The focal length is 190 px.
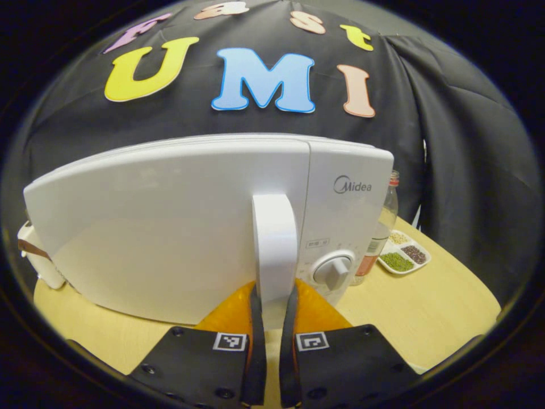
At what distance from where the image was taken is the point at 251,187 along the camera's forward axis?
0.341ft

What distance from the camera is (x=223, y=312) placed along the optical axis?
8.8cm

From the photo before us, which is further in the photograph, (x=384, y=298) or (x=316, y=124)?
(x=316, y=124)

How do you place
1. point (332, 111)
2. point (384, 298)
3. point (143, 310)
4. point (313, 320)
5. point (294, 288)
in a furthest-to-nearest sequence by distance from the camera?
1. point (332, 111)
2. point (384, 298)
3. point (143, 310)
4. point (294, 288)
5. point (313, 320)

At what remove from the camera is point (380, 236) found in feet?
0.724

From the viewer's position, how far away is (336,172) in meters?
0.111

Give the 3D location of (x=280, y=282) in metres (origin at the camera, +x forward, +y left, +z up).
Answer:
(0.096, -0.005, -0.051)

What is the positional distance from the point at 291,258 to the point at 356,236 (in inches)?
3.20

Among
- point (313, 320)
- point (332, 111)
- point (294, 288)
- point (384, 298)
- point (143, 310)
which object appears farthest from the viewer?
point (332, 111)

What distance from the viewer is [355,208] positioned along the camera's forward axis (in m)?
0.127

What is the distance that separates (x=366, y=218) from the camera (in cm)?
13.5

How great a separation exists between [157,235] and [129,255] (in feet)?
0.147

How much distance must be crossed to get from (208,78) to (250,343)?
0.690 m

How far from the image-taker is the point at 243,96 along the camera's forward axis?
49.1cm

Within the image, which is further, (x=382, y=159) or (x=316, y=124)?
(x=316, y=124)

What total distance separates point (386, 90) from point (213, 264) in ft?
3.148

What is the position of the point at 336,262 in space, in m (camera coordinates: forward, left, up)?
(0.142, -0.056, -0.057)

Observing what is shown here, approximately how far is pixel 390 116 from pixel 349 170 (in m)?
0.788

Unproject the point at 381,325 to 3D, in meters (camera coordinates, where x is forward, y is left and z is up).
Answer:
(0.181, -0.173, -0.215)

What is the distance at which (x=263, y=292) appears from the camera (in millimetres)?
99

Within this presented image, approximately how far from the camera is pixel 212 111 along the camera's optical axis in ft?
1.612

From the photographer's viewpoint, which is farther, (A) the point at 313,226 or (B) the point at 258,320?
(A) the point at 313,226

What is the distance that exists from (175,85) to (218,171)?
58.6 centimetres
